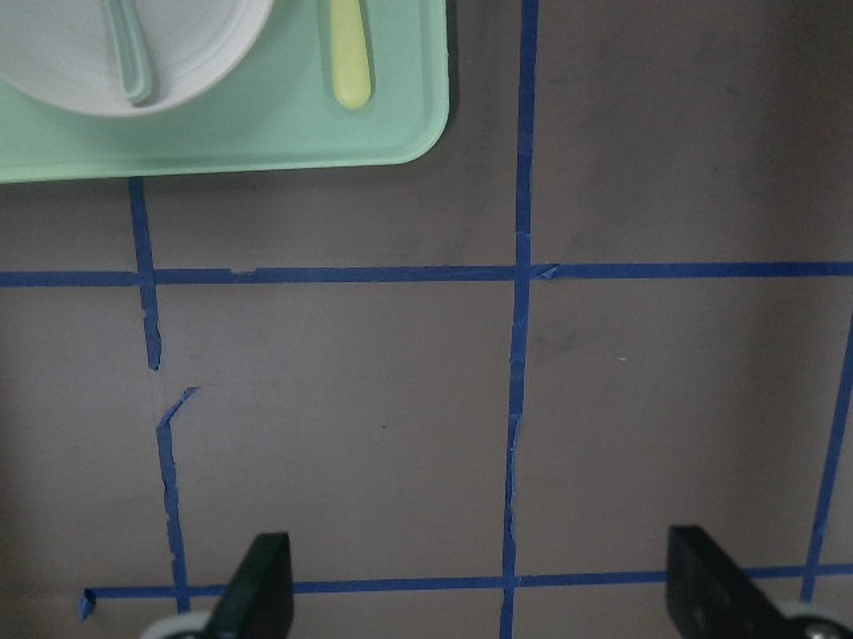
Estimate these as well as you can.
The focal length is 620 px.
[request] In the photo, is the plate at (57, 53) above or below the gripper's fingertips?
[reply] above
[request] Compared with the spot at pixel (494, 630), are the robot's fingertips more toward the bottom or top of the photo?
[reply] top
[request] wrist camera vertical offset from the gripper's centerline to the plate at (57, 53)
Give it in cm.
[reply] up: 19.2
